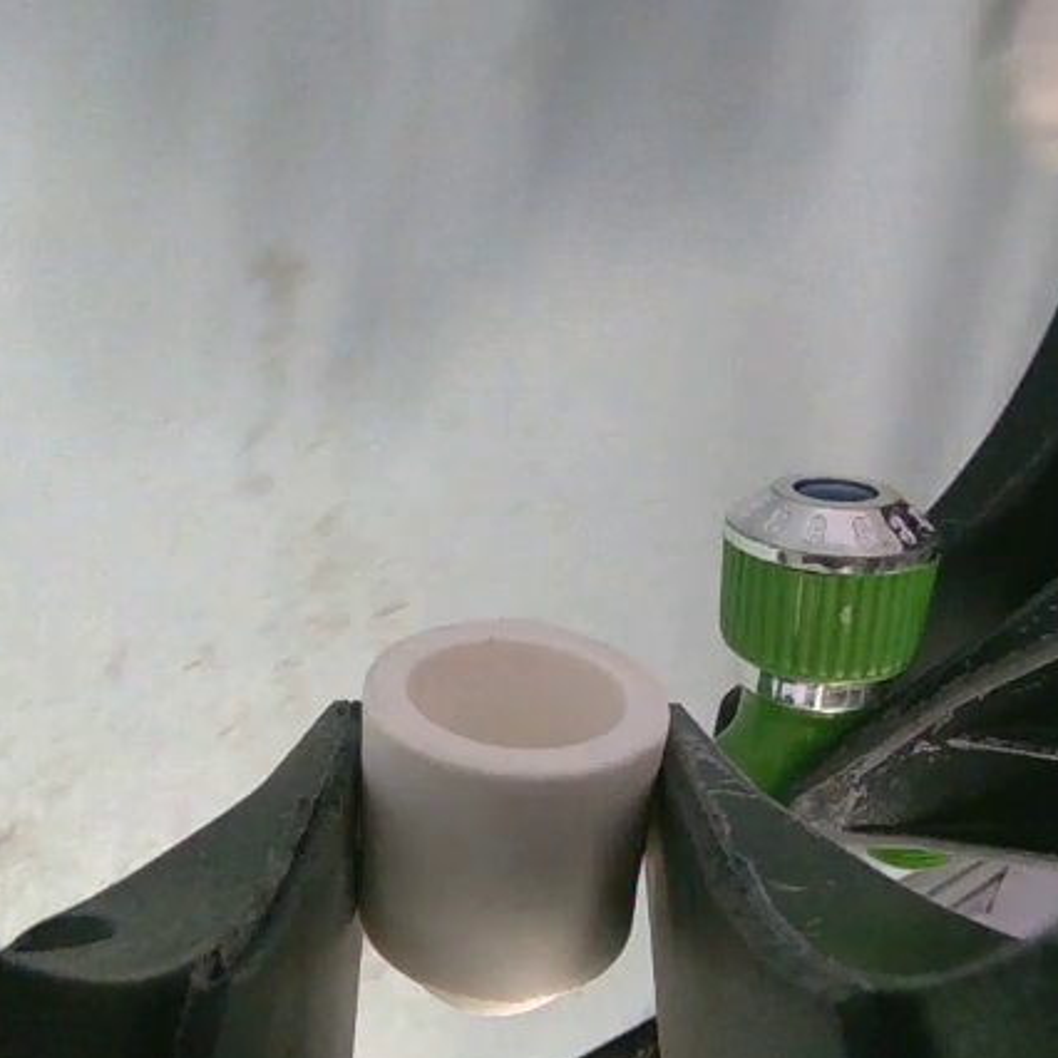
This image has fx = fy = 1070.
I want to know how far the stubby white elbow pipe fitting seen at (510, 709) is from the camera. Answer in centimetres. 13.0 cm
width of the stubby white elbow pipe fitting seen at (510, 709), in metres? 0.031 m
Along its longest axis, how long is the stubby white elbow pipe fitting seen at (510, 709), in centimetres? 4.5 cm
